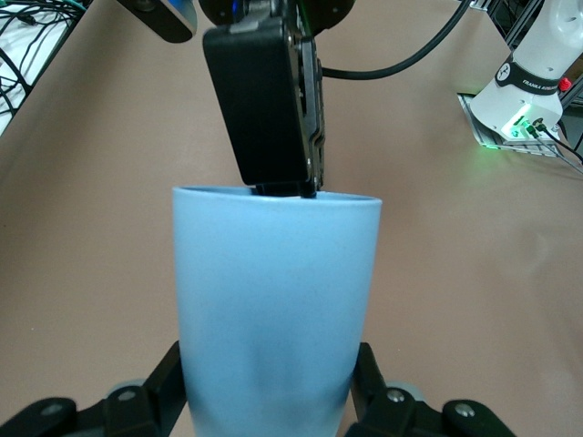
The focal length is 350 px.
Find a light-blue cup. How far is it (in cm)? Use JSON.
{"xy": [274, 270], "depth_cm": 11.8}
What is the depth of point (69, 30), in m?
0.767
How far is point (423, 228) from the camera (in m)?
0.628
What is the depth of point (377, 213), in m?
0.139
